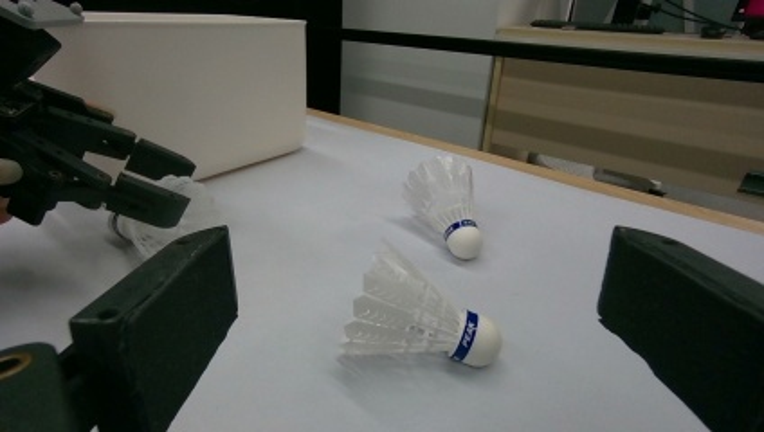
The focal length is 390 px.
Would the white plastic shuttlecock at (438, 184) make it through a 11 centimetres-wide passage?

Yes.

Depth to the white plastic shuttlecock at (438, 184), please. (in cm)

30.6

